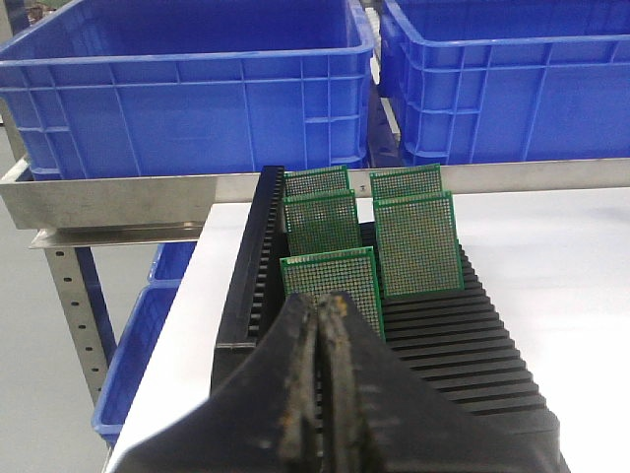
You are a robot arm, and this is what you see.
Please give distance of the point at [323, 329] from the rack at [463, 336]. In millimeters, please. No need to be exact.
Close to 244 mm.

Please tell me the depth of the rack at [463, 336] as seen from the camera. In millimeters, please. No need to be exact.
323 mm.

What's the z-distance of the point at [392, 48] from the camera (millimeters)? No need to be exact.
That's 662 mm.

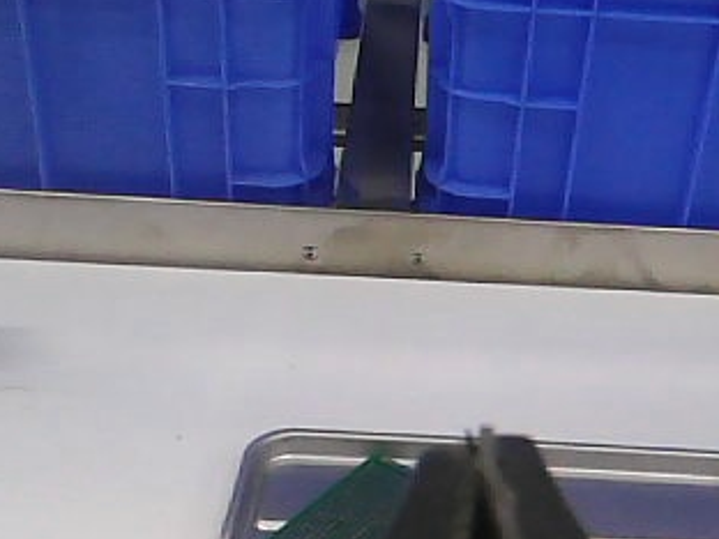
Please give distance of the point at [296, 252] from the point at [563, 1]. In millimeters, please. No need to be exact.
Close to 190 mm.

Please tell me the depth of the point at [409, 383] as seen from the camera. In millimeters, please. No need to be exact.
505 mm.

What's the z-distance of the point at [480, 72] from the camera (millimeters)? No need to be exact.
That's 546 mm.

